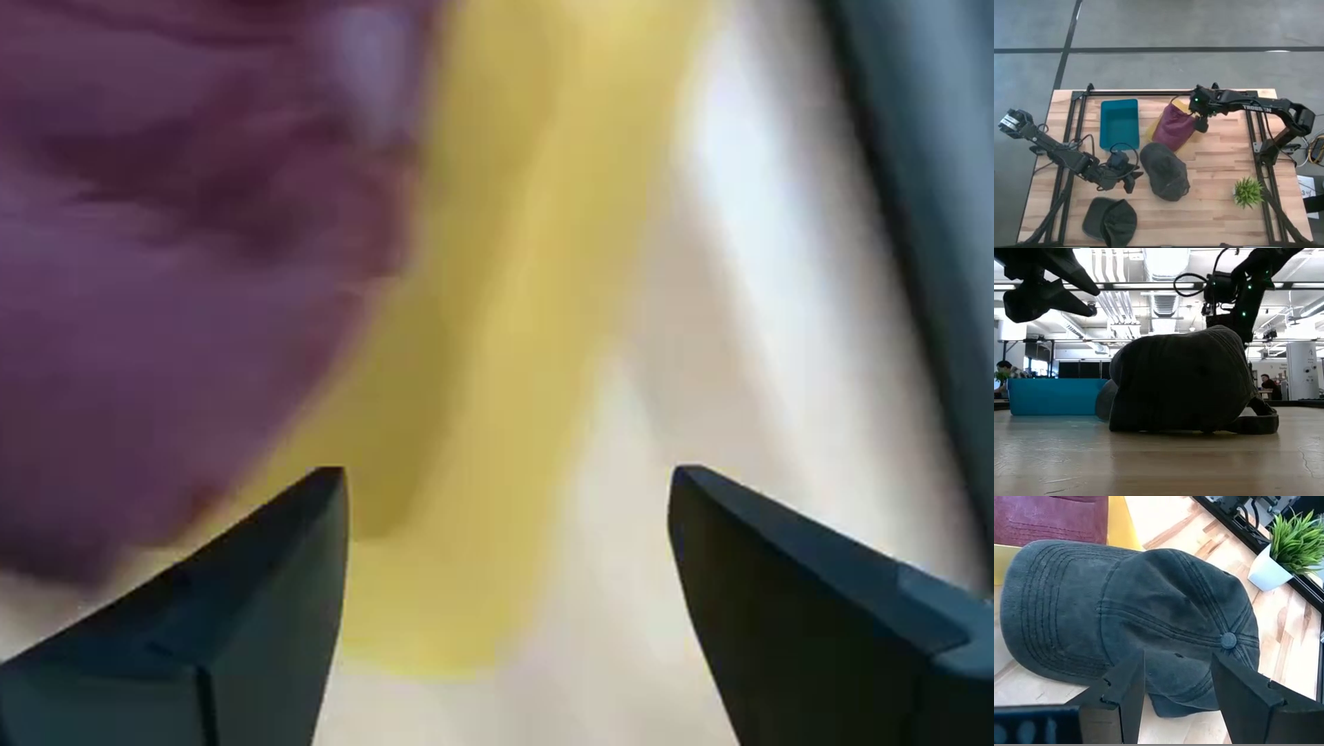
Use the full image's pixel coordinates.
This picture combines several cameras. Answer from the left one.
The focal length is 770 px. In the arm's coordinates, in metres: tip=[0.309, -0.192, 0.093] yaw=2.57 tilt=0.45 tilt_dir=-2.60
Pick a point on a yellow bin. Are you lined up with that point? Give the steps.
Yellow bin: pixel (505, 311)
Going straight down, the gripper lands at: (416, 466)
Offset right in the image ≈ 0.025 m
Offset up in the image ≈ 0.045 m
Image right, in the arm's axes = (cos(yaw), sin(yaw)) = (cos(2.57), sin(2.57)) = (-0.841, 0.541)
Image up, in the arm's axes = (-sin(yaw), cos(yaw)) = (-0.541, -0.841)
Move = offset right × image right + offset up × image up = 0.025 × (-0.841, 0.541) + 0.045 × (-0.541, -0.841) = (-0.045, -0.024) m
Target = tip + move = (0.309, -0.192) + (-0.045, -0.024) = (0.264, -0.216) m
Distance to move = √((-0.045)² + (-0.024)²) = 0.051 m
Lined up (within 0.02 m)? 0.051 ≥ 0.02, so no
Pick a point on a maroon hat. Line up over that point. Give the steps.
Maroon hat: pixel (8, 237)
Going straight down, the gripper lands at: (416, 466)
Offset right in the image ≈ -0.100 m
Offset up in the image ≈ 0.055 m
Image right, in the arm's axes = (cos(yaw), sin(yaw)) = (cos(2.57), sin(2.57)) = (-0.841, 0.541)
Image up, in the arm's axes = (-sin(yaw), cos(yaw)) = (-0.541, -0.841)
Move = offset right × image right + offset up × image up = -0.100 × (-0.841, 0.541) + 0.055 × (-0.541, -0.841) = (0.054, -0.100) m
Target = tip + move = (0.309, -0.192) + (0.054, -0.100) = (0.363, -0.292) m
Distance to move = √(0.054² + (-0.100)²) = 0.114 m
Lined up already (within 0.02 m)? 0.114 ≥ 0.02, so no
